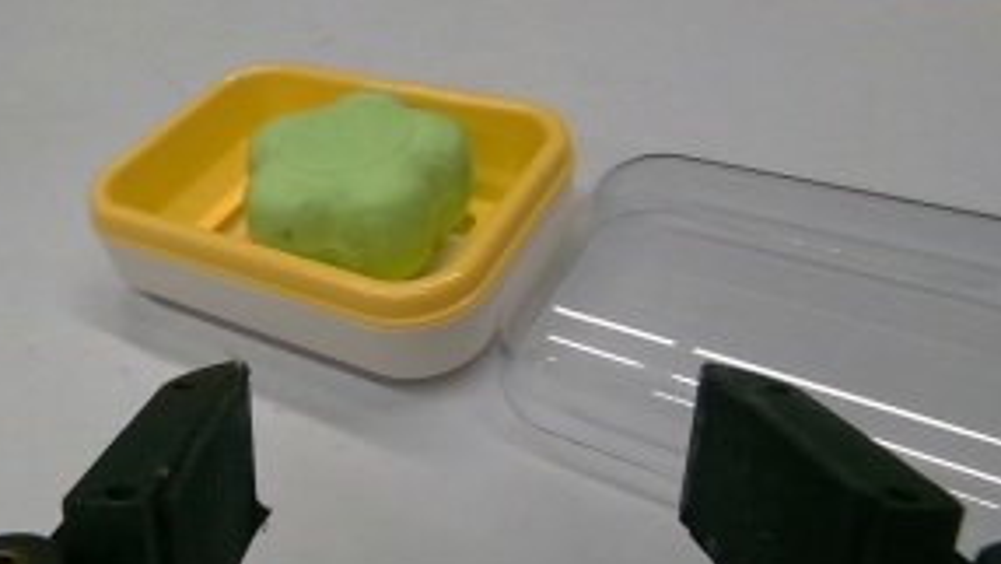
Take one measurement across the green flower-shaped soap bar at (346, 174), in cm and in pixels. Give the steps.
Physical size ≈ 6.4 cm
Edge pixels: (251, 145), (468, 212)
Size in pixels = √((468 − 251)² + (212 − 145)²) = 227 px
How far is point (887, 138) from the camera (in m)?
0.249
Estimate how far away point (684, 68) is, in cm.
29.4
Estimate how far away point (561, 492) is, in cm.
17.9
